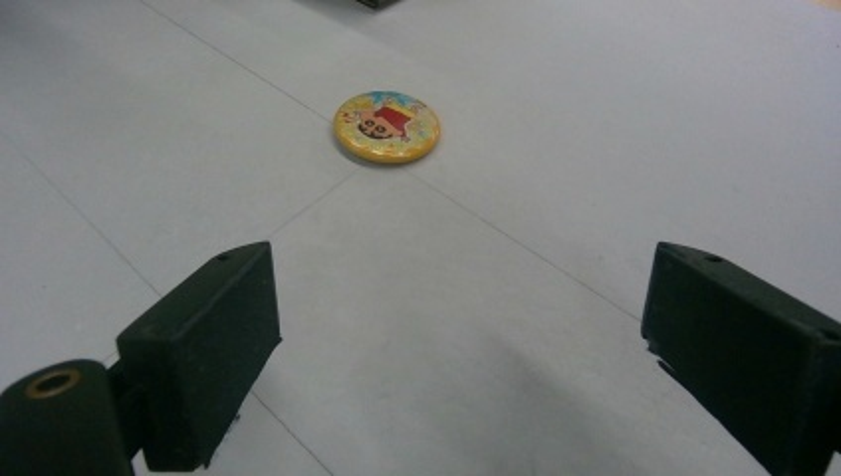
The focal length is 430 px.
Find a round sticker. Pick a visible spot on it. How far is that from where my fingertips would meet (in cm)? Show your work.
Where the fingertips would meet: at (453, 270), depth ≈ 11.2 cm
Round sticker: at (387, 127), depth ≈ 17.4 cm
Ahead = object depth - fingertip depth = 17.4 - 11.2 = 6.2 cm
Right of the fingertips ≈ -2.2 cm
Down from the fingertips ≈ -5.3 cm
Distance = √(ahead² + right² + down²) = √(6.2² + (-2.2)² + (-5.3)²) = 8.4 cm
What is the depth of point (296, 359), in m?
0.124
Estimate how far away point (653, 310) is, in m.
0.090
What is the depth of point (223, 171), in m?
0.163
